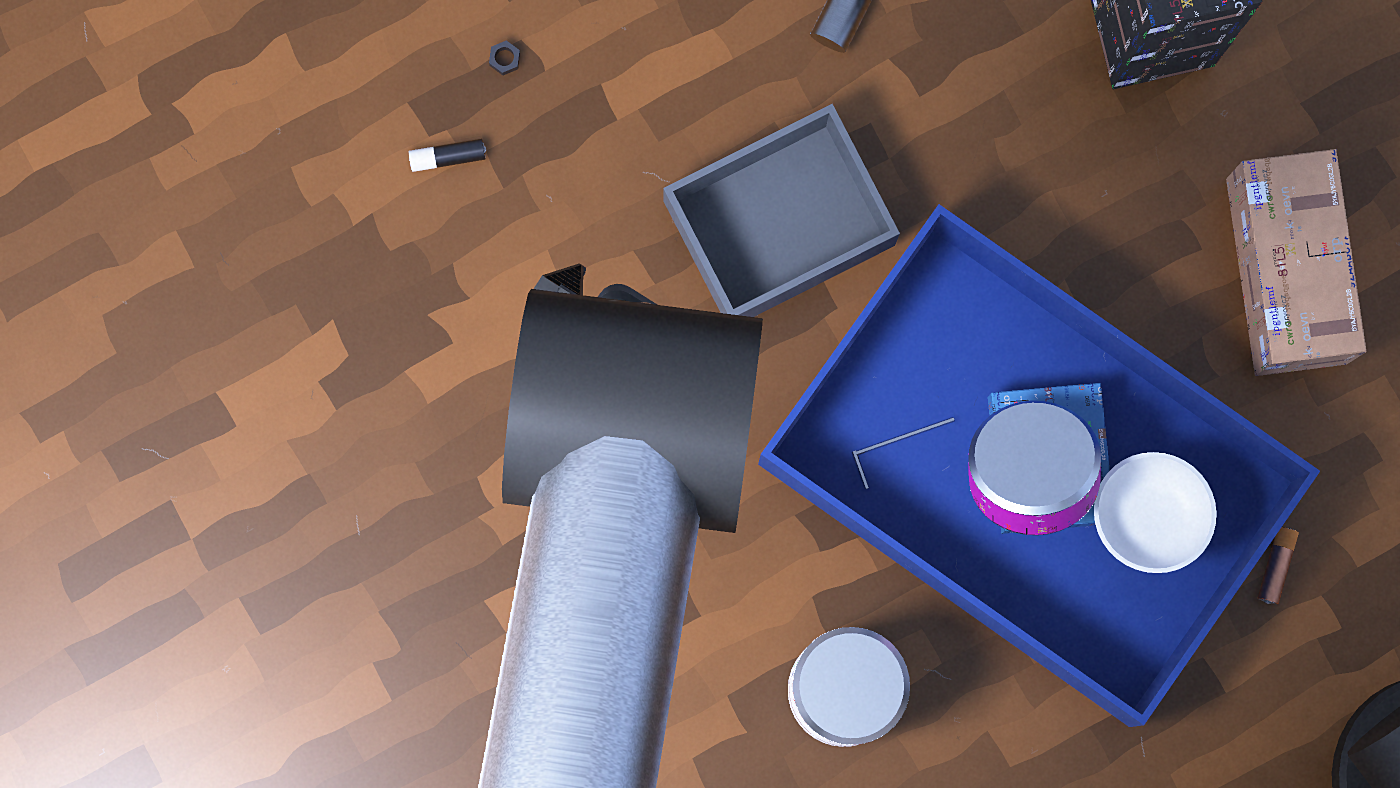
Taking depth into account, the bin located at (781, 215) and the battery located at (1278, 565) are 0.40 meters apart.
The distance between the lens and the battery located at (1278, 565) is 2.39 meters.
The image puts the nut located at (502, 47) at a depth of 2.42 meters.
The bin located at (781, 215) has a depth from the camera of 2.42 meters.
